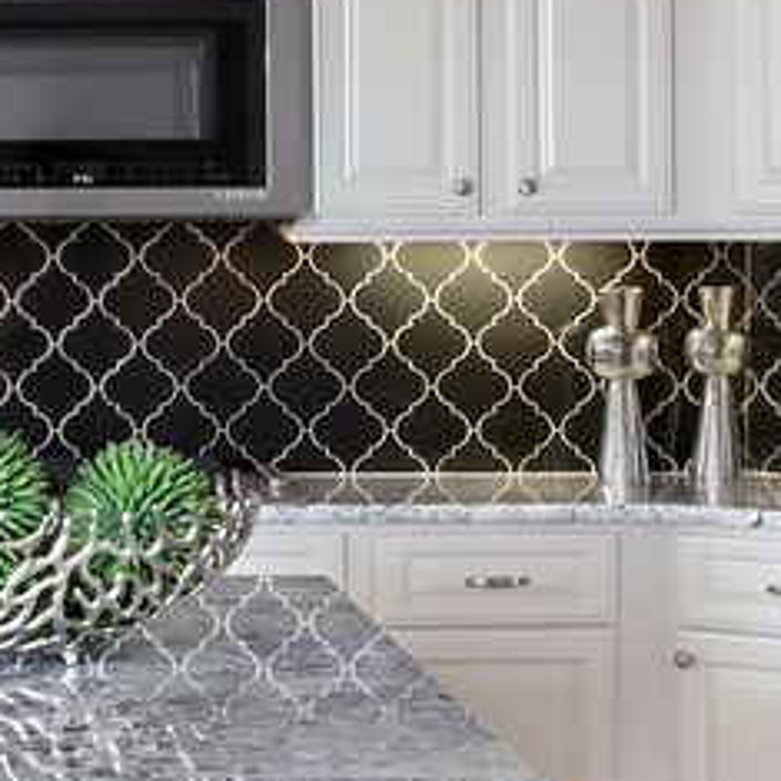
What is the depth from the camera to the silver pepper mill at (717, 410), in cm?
514.1
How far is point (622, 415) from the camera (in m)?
5.20
